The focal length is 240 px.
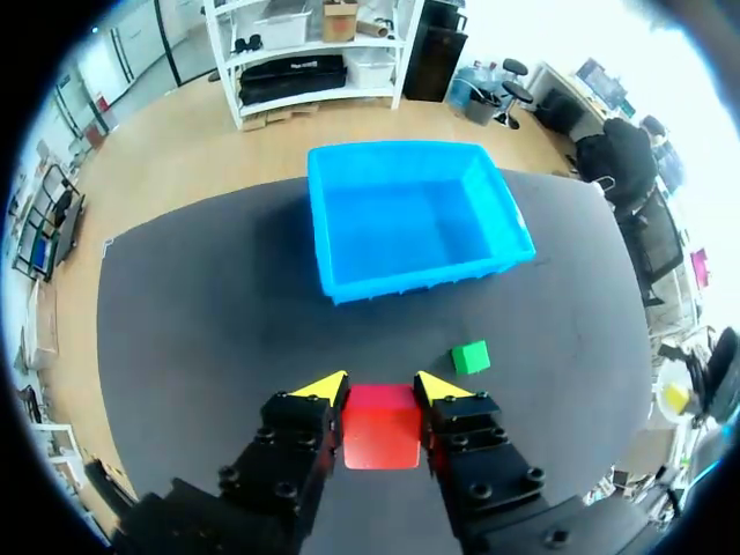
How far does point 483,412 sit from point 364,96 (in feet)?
5.925

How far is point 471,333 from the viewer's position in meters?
0.267

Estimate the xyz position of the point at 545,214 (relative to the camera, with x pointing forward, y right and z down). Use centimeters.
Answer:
(34.9, 29.2, -12.2)

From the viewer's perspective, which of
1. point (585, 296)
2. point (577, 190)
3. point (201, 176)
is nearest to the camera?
point (585, 296)

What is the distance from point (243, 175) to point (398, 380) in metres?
1.368

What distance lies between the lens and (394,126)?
135.1 cm

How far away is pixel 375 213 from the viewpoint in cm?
29.2

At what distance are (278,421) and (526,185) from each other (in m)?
0.479

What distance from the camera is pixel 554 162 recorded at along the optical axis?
1571 mm

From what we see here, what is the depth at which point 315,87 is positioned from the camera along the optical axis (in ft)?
3.794

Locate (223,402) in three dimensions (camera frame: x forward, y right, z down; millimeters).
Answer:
(206, -176, 134)

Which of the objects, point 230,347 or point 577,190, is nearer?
point 230,347

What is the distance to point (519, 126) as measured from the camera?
5.435 ft

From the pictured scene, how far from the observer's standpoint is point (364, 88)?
124.6 cm

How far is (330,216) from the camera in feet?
0.918

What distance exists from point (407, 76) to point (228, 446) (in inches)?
81.74

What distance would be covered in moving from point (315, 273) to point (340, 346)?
86 millimetres

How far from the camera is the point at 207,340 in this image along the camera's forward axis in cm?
22.6

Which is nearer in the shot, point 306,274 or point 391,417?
point 391,417

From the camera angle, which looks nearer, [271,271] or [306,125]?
[271,271]

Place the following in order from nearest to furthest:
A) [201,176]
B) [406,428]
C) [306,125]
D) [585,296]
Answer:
[406,428] < [585,296] < [201,176] < [306,125]

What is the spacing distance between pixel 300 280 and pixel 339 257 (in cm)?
5.2

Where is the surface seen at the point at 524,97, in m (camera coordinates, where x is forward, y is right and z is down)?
(1.262, 1.147, -1.482)
